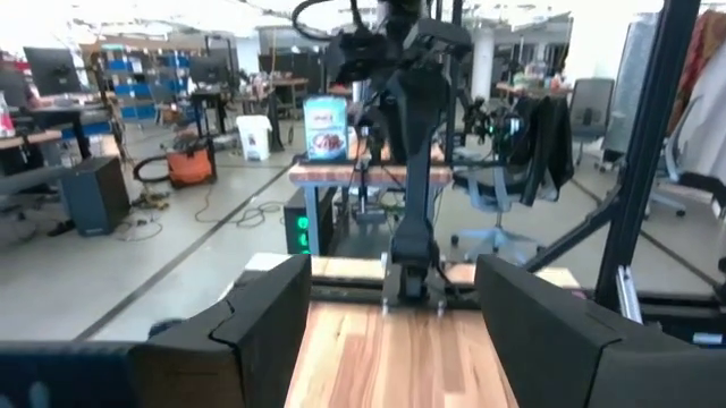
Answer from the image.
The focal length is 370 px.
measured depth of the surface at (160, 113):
5.30 m
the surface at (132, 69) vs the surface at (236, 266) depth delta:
2.33 m
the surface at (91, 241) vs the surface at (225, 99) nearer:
The surface at (91, 241)
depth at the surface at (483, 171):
2.39 m
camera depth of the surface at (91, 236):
3.17 m
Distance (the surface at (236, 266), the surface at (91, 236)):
1.55 m
